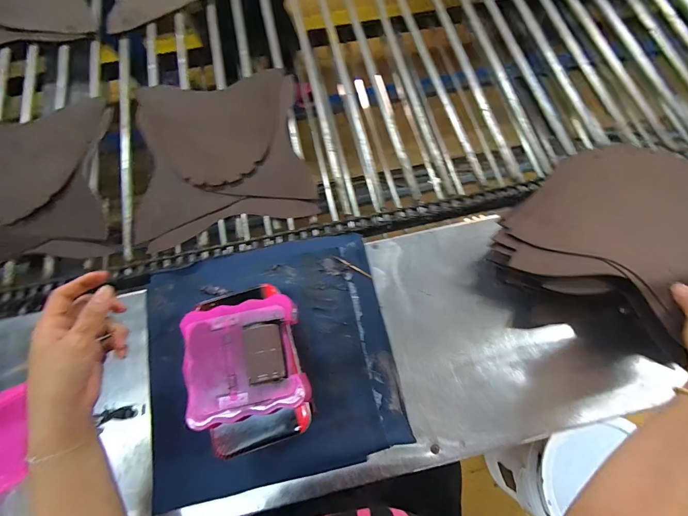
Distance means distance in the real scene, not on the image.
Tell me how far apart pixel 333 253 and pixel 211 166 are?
25.4 centimetres

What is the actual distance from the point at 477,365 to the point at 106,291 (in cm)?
44.7

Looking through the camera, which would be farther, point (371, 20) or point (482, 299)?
point (371, 20)

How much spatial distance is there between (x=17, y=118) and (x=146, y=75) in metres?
0.238

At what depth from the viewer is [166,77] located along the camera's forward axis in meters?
0.649

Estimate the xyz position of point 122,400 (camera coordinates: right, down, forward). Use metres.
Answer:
(-0.280, 0.180, 0.422)

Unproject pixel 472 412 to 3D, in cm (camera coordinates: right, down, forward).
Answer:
(16.3, 19.6, 42.4)

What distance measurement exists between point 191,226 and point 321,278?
9.15 inches

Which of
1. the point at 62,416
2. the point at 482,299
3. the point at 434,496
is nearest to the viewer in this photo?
the point at 62,416

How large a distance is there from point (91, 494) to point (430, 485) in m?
0.473

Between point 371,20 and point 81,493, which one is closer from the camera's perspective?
point 81,493

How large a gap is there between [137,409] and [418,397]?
0.356m

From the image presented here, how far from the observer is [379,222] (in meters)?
0.533

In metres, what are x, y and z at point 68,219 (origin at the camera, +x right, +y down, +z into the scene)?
(-0.430, -0.060, 0.523)

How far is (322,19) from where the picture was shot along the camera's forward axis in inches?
26.72

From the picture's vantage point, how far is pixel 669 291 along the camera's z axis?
0.400 metres

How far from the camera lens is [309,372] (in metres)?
0.427

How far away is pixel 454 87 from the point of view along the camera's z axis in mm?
623

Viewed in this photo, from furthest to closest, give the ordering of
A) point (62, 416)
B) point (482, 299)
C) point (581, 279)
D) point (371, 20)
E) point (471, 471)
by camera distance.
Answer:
1. point (471, 471)
2. point (371, 20)
3. point (482, 299)
4. point (581, 279)
5. point (62, 416)

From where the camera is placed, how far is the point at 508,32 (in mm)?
675

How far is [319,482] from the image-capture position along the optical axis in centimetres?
39.6

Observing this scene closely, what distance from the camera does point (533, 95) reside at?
612mm

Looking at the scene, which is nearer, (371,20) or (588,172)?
(588,172)
